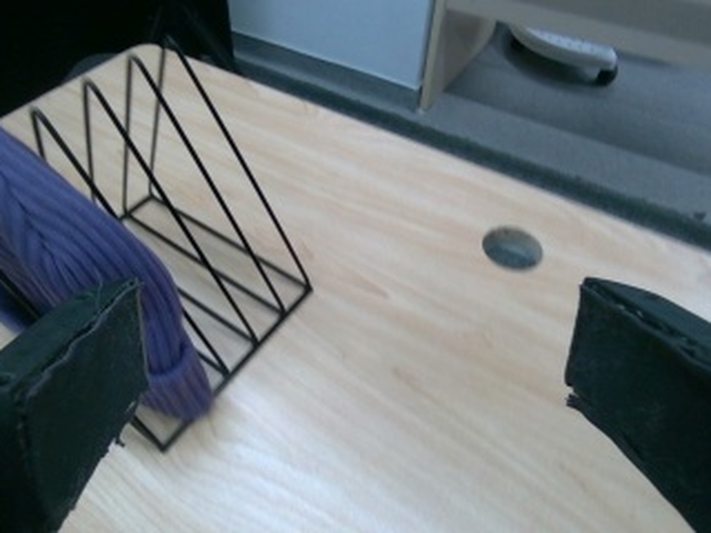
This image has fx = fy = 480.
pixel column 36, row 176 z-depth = 20.5 centimetres
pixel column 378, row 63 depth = 153.4 centimetres
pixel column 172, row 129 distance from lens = 50.8 centimetres
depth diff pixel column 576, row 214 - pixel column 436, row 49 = -98.7 centimetres
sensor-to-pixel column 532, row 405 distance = 33.0 centimetres
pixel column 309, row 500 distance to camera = 28.4 centimetres
